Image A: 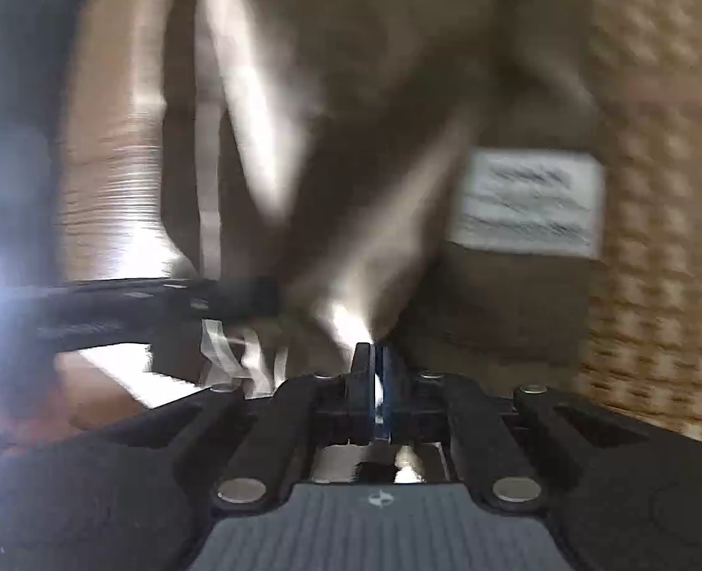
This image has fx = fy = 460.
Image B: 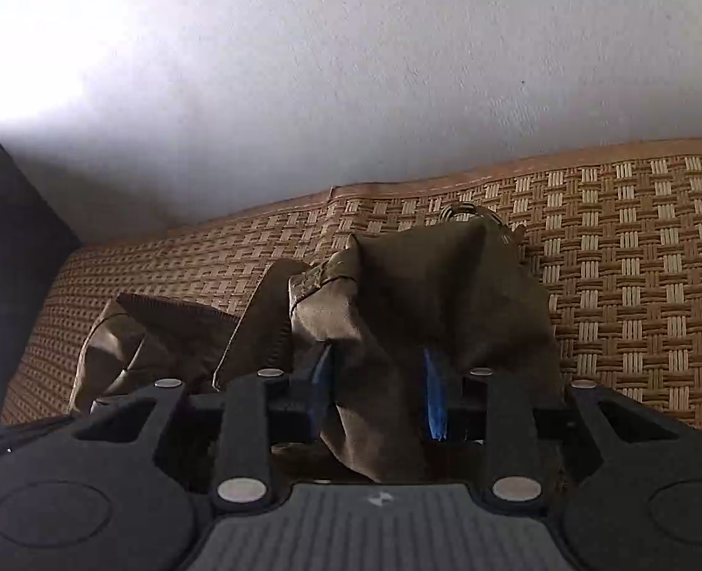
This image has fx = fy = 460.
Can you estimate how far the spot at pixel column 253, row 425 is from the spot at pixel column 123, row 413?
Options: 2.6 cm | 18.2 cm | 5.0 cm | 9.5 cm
2.6 cm
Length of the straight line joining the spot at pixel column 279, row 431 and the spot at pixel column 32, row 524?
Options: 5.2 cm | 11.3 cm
5.2 cm
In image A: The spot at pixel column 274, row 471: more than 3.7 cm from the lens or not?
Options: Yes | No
Yes
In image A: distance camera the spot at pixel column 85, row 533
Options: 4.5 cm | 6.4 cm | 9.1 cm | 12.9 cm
4.5 cm
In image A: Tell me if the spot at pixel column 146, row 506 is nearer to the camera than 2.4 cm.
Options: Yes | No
No
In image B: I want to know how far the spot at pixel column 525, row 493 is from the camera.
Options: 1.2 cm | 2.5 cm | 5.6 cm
5.6 cm
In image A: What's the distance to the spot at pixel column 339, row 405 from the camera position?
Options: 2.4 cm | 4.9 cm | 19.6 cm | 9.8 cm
9.8 cm
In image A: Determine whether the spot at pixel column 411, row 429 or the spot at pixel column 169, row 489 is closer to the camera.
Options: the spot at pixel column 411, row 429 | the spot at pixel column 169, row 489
the spot at pixel column 169, row 489
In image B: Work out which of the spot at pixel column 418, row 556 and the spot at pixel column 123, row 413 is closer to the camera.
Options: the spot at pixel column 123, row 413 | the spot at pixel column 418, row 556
the spot at pixel column 418, row 556
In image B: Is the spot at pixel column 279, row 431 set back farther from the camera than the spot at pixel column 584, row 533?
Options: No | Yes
Yes
